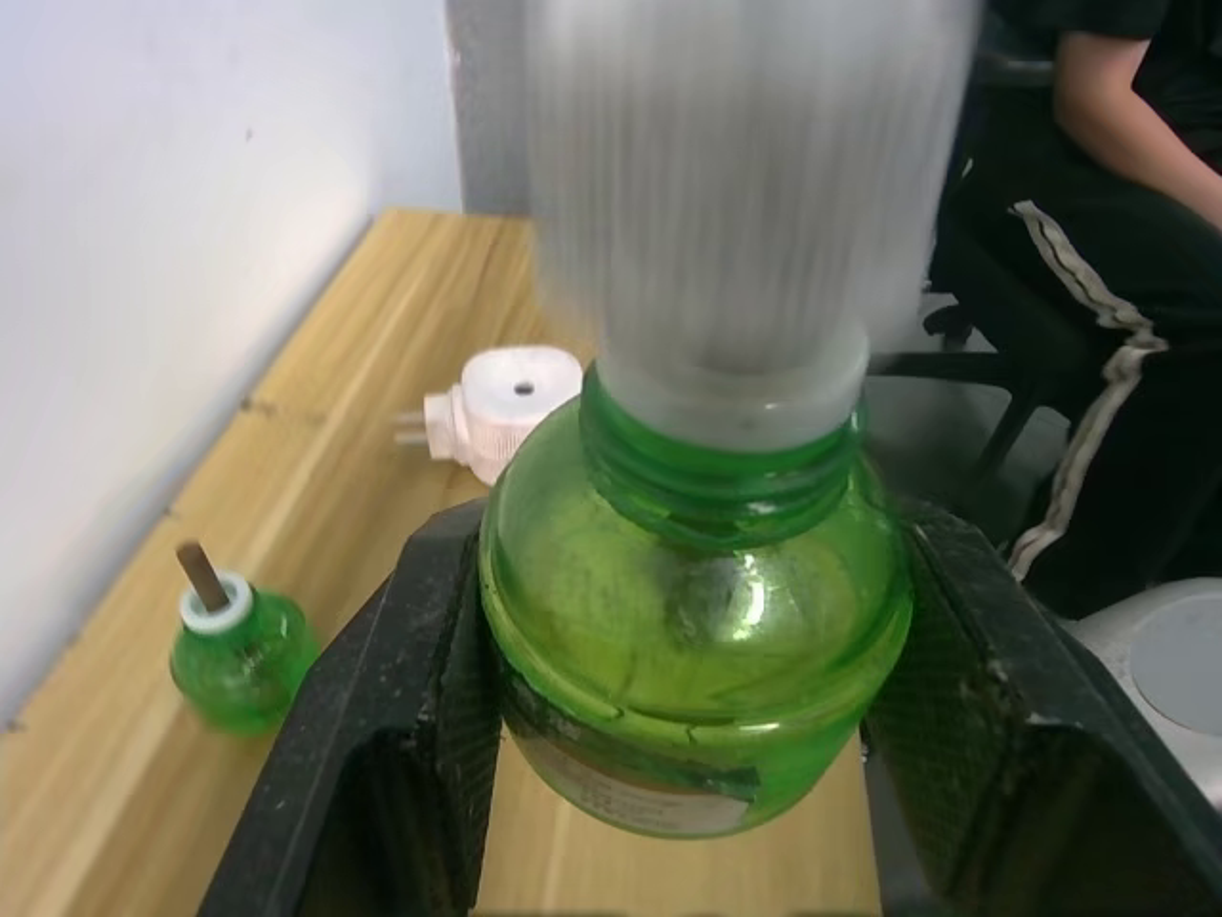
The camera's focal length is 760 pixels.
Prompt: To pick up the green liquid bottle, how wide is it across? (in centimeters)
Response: About 4cm.

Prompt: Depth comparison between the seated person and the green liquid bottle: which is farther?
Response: The seated person.

